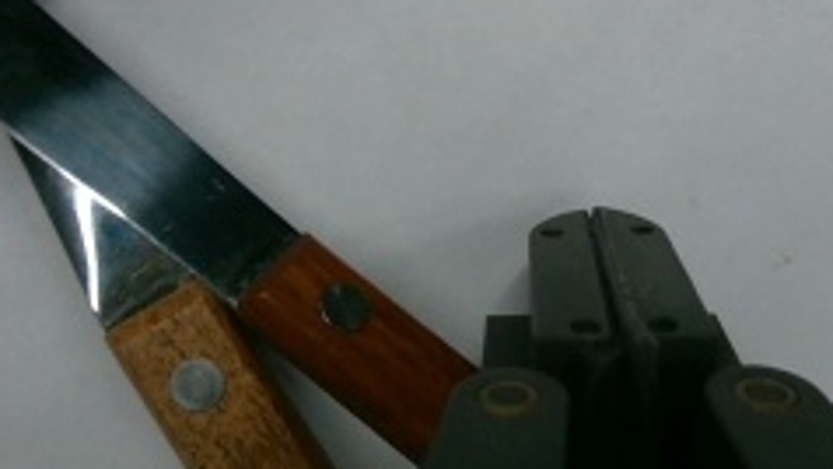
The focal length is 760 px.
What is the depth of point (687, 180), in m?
0.115
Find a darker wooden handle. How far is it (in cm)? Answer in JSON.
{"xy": [376, 358], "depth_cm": 8.5}
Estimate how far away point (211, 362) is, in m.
0.094
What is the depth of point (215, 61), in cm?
10.2
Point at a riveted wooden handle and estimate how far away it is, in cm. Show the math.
Position in the image: (243, 439)
Edge pixels: (180, 452), (279, 386)
Span in the image = √((279 − 180)² + (452 − 386)²) = 119 px
Physical span ≈ 1.5 cm
Depth = focal length × physical span ÷ span in the image = 760 × 1.5 ÷ 119 = 9.6 cm
